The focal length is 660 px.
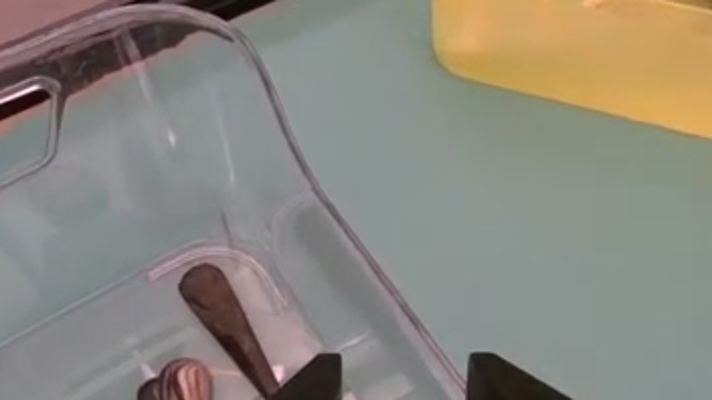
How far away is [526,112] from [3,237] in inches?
8.80

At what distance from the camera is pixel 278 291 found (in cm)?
24.6

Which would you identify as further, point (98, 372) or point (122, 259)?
point (122, 259)

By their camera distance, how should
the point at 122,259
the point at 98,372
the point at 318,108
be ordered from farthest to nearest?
the point at 318,108, the point at 122,259, the point at 98,372

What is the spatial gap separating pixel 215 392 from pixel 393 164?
117mm

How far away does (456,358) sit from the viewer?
23.5 cm

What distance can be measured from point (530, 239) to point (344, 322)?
8.2 centimetres

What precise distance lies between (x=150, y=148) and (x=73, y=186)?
35 mm

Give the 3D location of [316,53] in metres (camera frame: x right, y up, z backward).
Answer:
(-0.018, 0.066, -0.306)

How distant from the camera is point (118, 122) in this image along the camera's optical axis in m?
0.284

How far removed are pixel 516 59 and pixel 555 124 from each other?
0.109 feet

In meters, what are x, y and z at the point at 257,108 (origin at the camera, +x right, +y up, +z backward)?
(-0.043, 0.039, -0.289)

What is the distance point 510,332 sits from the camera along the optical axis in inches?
9.48

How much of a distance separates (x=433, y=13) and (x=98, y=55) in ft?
0.478

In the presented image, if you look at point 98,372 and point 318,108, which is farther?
point 318,108

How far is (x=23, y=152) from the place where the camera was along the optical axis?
0.904ft

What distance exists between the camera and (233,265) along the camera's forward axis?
0.251 meters

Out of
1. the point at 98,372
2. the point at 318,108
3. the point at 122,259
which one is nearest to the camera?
the point at 98,372

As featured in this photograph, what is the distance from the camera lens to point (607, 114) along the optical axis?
29.3cm

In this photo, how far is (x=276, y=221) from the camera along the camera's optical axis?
262 mm

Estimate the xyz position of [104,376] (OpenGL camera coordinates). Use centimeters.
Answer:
(-9.0, -6.3, -22.5)

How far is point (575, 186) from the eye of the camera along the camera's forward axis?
10.77 inches
